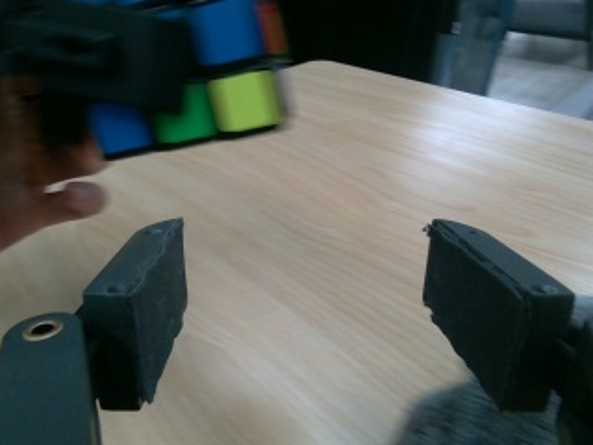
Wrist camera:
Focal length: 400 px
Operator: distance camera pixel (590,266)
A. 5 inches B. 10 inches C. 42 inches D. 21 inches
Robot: B.
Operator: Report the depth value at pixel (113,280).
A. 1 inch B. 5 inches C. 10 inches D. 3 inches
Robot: D.
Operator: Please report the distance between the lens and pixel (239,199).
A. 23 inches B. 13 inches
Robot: B.
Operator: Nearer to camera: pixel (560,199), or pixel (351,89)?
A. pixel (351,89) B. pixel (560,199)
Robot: B.
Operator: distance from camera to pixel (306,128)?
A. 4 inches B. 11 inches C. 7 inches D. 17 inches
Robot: D.
